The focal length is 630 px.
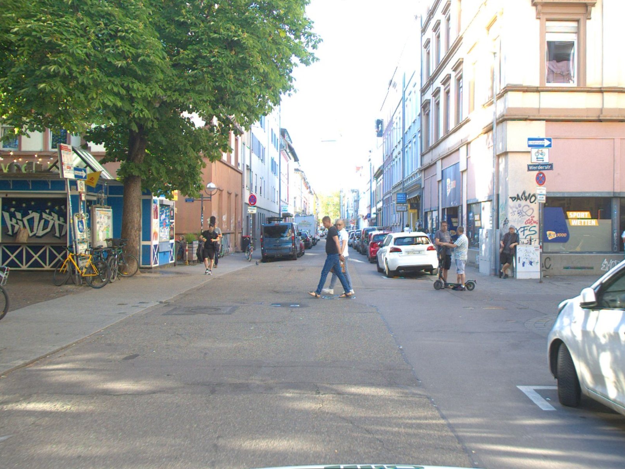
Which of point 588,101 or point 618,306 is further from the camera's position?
point 588,101

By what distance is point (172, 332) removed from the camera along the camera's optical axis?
9723 mm

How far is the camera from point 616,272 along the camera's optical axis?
16.4 ft

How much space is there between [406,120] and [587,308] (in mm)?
43975

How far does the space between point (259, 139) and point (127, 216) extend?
33908 millimetres

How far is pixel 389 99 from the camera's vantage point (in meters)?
62.0

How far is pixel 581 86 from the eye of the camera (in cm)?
2011

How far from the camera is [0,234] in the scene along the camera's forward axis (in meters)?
20.9

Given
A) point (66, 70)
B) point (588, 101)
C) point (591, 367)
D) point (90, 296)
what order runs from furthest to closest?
point (588, 101) > point (90, 296) > point (66, 70) > point (591, 367)

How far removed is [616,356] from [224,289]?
41.5ft

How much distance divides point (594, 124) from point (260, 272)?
12.4m

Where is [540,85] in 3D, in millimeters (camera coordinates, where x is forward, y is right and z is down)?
(20302, 7451, -4663)

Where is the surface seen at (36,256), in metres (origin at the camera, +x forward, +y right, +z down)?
(20.96, -8.98, 0.67)

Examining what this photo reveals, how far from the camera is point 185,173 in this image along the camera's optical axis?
21375 mm

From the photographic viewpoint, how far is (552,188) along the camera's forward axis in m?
20.3

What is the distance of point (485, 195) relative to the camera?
76.4ft

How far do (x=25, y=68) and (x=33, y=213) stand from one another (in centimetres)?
816

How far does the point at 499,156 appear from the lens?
21.4 metres

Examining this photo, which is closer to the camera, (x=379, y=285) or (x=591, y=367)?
(x=591, y=367)

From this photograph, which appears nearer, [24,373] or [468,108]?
[24,373]

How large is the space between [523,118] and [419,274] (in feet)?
20.4

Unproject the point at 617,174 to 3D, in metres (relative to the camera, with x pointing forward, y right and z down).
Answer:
(20.24, 9.99, -1.88)

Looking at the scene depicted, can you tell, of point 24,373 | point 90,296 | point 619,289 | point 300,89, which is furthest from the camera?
point 300,89
